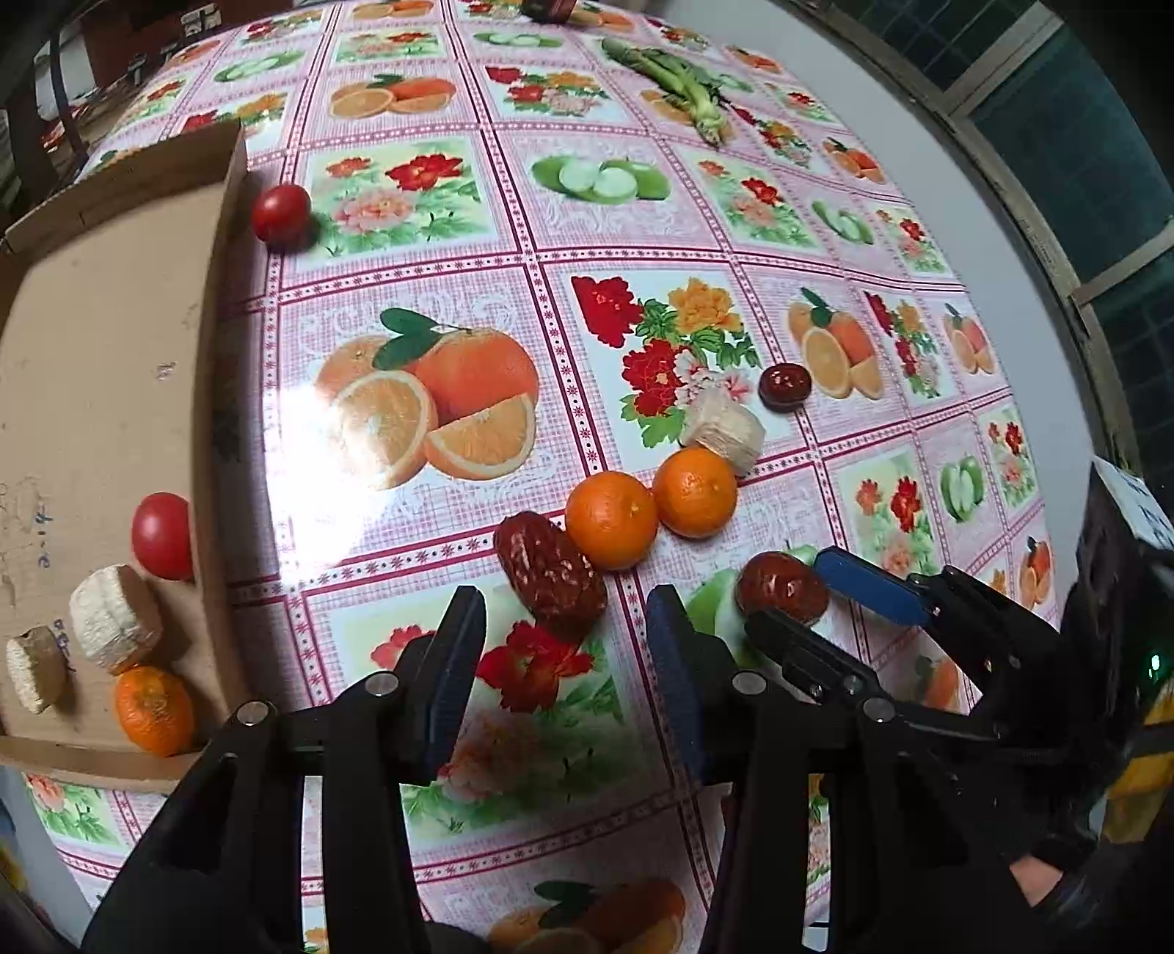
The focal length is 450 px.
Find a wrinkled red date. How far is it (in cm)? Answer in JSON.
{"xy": [556, 581], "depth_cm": 13.9}
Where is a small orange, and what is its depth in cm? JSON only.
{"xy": [609, 508], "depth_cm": 14.8}
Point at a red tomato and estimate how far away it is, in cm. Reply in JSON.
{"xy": [283, 207], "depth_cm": 14.7}
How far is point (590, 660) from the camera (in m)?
0.159
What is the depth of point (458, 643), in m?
0.094
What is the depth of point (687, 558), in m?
0.180
